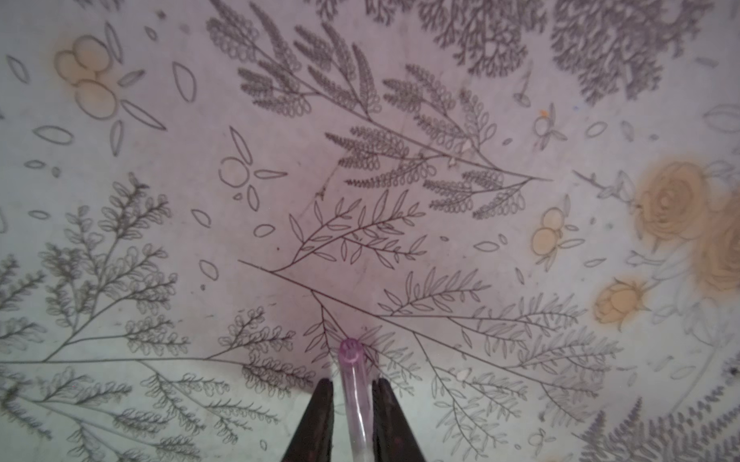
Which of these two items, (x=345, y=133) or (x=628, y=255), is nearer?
(x=345, y=133)

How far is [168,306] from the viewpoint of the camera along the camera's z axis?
0.266 feet

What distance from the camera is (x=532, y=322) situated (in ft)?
0.35

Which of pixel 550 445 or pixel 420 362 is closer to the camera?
pixel 420 362

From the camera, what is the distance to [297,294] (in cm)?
8.8

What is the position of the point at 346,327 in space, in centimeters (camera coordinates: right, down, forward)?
(-0.8, 3.2, 9.4)

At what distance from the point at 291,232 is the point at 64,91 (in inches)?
2.60

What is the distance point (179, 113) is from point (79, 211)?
0.127ft

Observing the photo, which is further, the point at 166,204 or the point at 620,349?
the point at 620,349

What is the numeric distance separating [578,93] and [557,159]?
0.78 inches

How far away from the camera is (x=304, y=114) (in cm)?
7.8

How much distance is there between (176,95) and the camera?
7.1cm

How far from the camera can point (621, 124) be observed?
3.79 inches

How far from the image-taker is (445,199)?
0.09 metres

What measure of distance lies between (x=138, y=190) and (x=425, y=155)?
8.5 cm

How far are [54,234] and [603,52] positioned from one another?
0.566ft

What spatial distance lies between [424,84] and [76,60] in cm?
9.2

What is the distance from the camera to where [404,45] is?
79mm

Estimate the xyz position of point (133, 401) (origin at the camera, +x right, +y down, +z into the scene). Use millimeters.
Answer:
(-80, 54, 85)

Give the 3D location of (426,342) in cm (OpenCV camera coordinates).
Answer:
(2.1, 3.9, 10.1)

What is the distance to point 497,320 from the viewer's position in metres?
0.10
